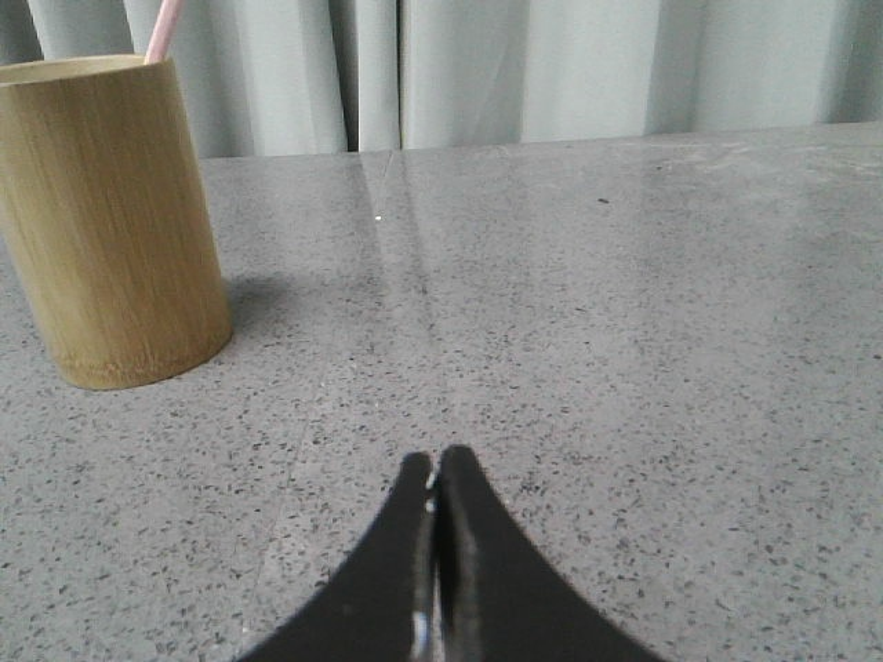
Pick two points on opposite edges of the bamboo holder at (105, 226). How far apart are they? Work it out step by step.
Physical size: about 14.7 cm
Edge pixels: (69, 60), (139, 383)
Size in the image = sqrt((139 - 69)^2 + (383 - 60)^2) = 330 px
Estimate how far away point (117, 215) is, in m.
0.266
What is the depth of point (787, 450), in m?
0.235
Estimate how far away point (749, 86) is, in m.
0.652
